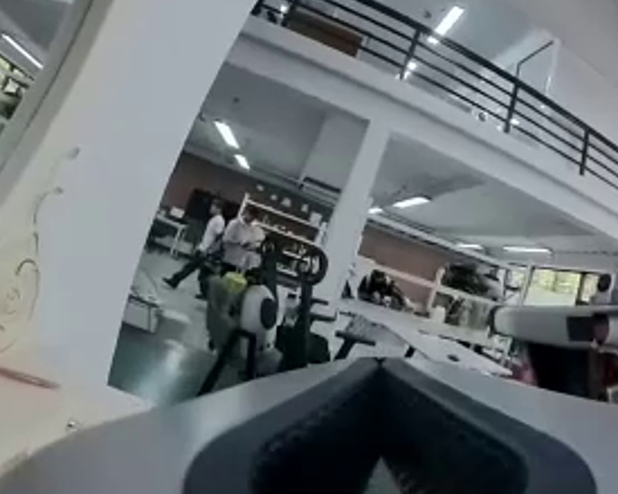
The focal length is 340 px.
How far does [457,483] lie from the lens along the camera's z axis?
0.07 meters

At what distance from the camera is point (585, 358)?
0.696 feet

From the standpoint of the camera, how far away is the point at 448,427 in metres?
0.08

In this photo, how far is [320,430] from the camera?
0.09 metres

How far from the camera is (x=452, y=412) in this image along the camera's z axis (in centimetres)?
7.7

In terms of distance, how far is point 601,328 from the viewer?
18.5 cm

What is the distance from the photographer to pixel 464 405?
0.258ft
